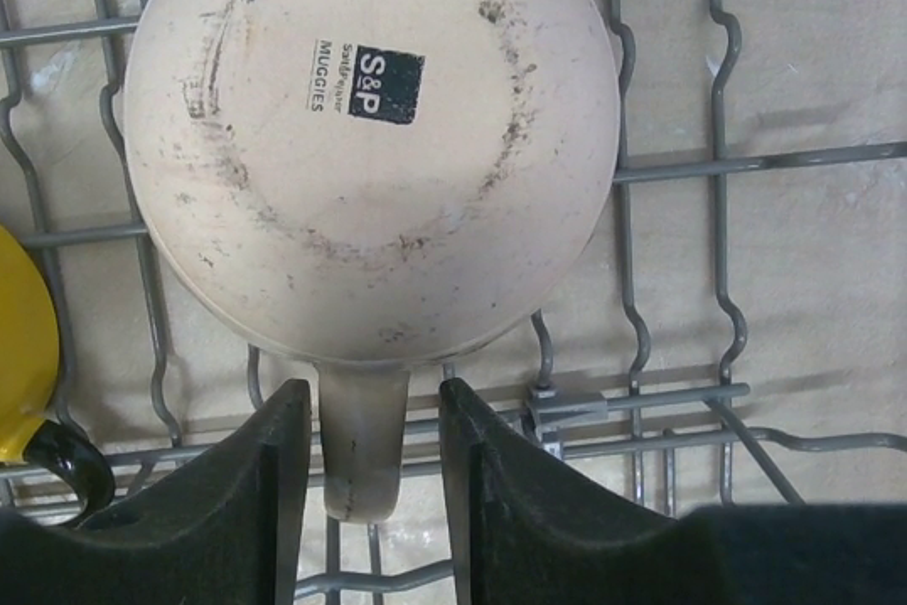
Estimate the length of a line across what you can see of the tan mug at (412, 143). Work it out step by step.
Actual size ~ 8.4 cm
Endpoints: (189, 287), (601, 22)
Size in pixels = sqrt((601 - 189)**2 + (287 - 22)**2) = 490 px
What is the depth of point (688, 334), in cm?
20.7
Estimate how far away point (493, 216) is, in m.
0.106
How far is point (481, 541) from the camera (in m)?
0.092
